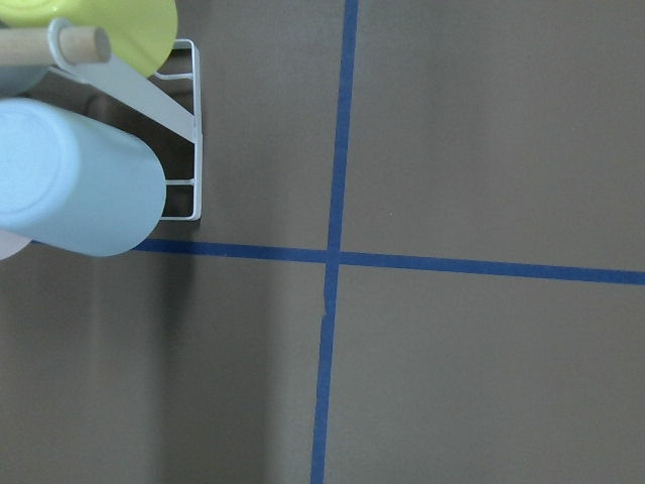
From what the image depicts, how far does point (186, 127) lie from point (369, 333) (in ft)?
0.647

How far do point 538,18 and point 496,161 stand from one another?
4.32 inches

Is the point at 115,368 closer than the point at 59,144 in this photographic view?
No

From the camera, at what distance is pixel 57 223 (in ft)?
0.673

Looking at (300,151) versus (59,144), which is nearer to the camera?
(59,144)

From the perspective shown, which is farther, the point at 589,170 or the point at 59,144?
the point at 589,170

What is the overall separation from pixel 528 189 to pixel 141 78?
271 millimetres

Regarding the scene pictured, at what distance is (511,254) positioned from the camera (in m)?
0.346

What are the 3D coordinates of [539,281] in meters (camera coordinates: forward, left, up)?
(0.345, -0.160, -0.031)

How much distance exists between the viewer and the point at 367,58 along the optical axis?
0.346 metres

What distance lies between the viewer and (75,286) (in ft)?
1.166

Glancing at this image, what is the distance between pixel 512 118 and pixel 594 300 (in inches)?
5.82

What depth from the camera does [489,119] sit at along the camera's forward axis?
34.5 centimetres

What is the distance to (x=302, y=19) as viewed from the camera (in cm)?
34.7

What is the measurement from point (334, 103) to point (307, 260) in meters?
0.119

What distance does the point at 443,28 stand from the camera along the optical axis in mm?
345

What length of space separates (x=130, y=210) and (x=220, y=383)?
0.168 m

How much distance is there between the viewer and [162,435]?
35.5 centimetres

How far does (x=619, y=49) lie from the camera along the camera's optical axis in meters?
0.341

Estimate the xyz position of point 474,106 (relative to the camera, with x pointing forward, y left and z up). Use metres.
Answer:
(0.345, -0.111, 0.099)

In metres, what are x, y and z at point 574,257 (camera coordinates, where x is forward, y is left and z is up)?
(0.344, -0.186, -0.013)
